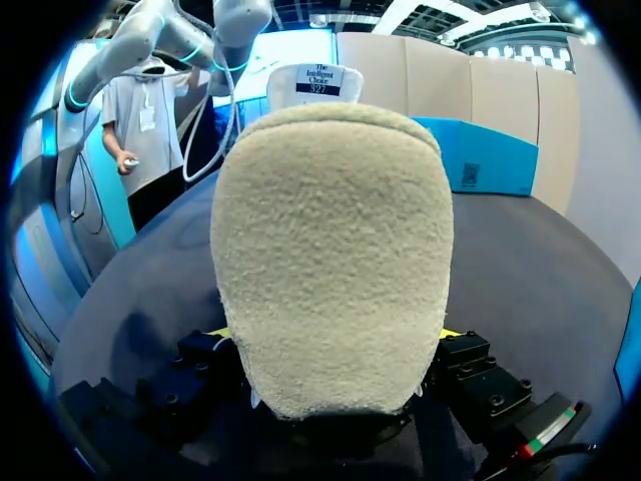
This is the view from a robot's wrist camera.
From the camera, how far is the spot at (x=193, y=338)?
roughly 6.6 cm
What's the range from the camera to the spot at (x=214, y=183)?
roughly 50.8 cm
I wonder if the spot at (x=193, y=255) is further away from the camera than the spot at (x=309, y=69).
yep
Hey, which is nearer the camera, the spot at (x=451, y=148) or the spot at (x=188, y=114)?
the spot at (x=451, y=148)
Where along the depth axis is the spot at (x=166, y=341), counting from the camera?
roughly 11.5 cm
